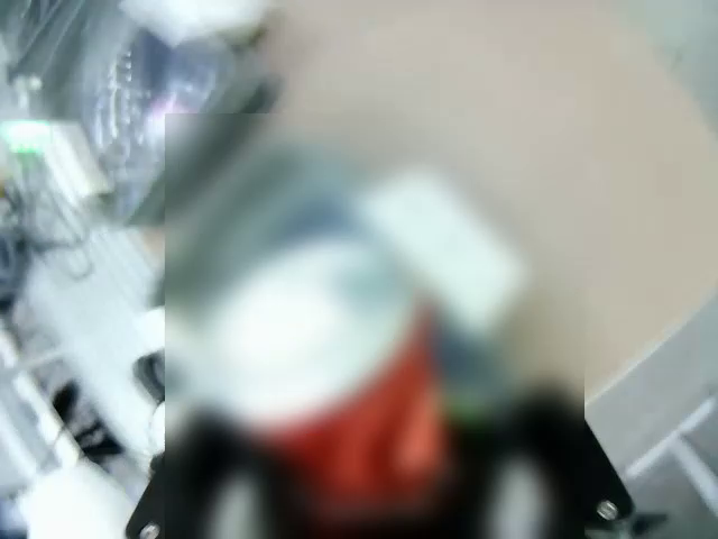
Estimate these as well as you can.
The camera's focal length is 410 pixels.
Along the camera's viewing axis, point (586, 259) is 0.353 m out.
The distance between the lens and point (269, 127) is 0.404 m.
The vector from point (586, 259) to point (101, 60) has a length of 0.631 m.
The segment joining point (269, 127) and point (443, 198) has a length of 0.199 m.
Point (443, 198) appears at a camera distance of 0.342 m.
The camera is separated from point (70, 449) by 0.635 m.
